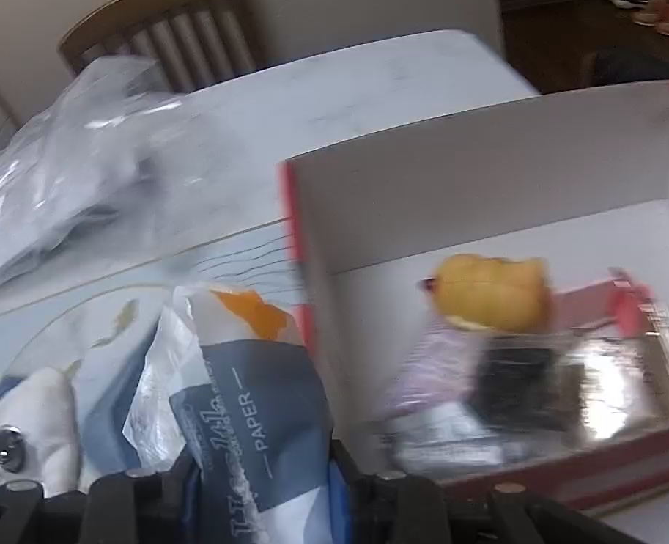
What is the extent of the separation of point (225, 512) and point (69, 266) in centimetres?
45.8

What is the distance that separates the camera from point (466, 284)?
0.315m

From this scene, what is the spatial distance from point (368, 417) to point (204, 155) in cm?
35.8

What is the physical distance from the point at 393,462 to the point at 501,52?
137.3 cm

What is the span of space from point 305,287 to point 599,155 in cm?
23.0

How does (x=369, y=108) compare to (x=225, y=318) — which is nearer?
(x=225, y=318)

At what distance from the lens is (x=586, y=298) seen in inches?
11.97

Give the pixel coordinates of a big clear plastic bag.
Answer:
[73, 175]

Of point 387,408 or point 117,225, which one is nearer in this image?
point 387,408

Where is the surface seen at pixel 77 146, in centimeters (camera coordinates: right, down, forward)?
(-20.5, -10.7, 40.1)

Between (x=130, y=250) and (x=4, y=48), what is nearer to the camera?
(x=130, y=250)

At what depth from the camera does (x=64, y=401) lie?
0.175 m

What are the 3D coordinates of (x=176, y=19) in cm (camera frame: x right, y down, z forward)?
(-35.2, -60.4, 115.3)

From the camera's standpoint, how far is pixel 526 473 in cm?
17.8

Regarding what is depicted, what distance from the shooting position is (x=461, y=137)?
0.327 meters

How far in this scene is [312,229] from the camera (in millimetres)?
353

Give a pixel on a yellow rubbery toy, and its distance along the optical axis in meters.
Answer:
(492,292), 0.303 meters

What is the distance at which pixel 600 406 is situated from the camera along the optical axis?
0.252 meters

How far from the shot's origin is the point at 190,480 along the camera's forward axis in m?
0.103
